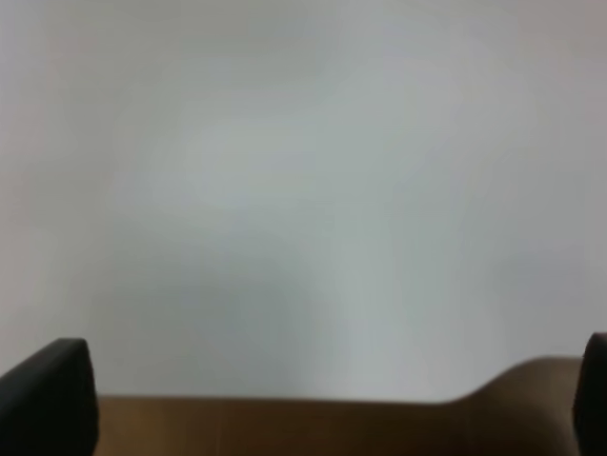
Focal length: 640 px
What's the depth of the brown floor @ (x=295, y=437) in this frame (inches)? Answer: 13.1
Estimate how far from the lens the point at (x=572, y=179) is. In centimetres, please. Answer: 37.0
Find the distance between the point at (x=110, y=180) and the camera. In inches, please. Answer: 14.1
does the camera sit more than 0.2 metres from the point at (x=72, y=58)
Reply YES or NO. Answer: YES
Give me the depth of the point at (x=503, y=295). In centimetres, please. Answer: 35.4
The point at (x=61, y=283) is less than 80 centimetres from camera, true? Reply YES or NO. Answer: YES
